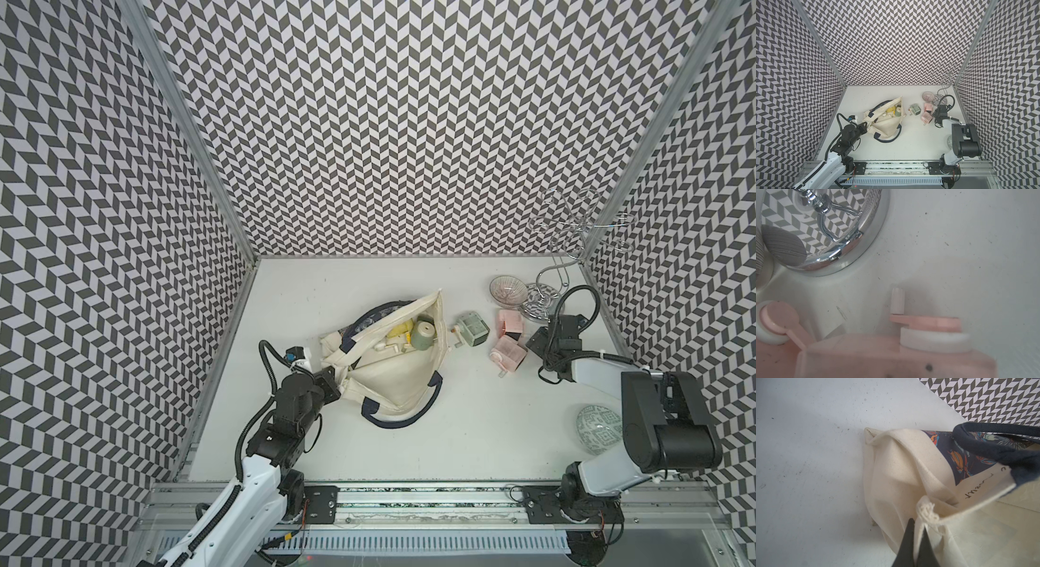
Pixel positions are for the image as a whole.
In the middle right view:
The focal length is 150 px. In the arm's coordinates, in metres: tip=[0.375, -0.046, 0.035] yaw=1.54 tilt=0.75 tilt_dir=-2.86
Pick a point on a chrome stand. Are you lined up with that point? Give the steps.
Chrome stand: pixel (827, 219)
Going straight down, the gripper lands at: (890, 355)
Gap right in the picture ≈ -0.060 m
Gap up in the picture ≈ 0.120 m
Picture right, in the arm's axes = (cos(yaw), sin(yaw)) = (cos(1.54), sin(1.54)) = (0.031, 1.000)
Picture up, in the arm's axes = (-sin(yaw), cos(yaw)) = (-1.000, 0.031)
Move = gap right × picture right + gap up × picture up = -0.060 × (0.031, 1.000) + 0.120 × (-1.000, 0.031) = (-0.122, -0.056) m
New position = tip + move = (0.375, -0.046) + (-0.122, -0.056) = (0.253, -0.102) m
Length of the move = √((-0.122)² + (-0.056)²) = 0.134 m
Lined up (within 0.02 m)? 0.134 ≥ 0.02, so no
